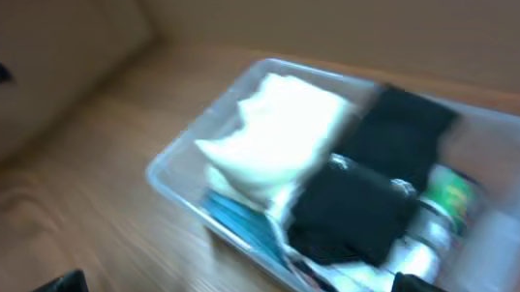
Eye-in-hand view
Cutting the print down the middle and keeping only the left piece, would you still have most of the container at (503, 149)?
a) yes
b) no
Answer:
b) no
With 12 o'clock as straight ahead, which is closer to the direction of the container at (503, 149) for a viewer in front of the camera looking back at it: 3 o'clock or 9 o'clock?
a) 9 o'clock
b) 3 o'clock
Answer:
a) 9 o'clock
